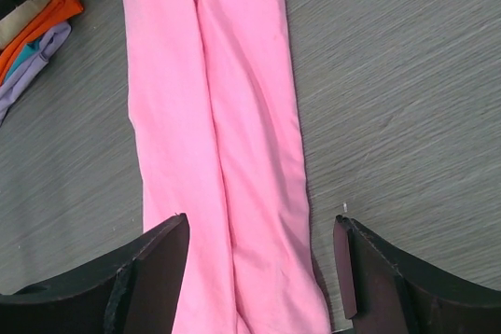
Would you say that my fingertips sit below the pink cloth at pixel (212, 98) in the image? yes
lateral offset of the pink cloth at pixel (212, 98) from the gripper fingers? 55 mm left
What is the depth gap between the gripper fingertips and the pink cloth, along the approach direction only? 222 mm
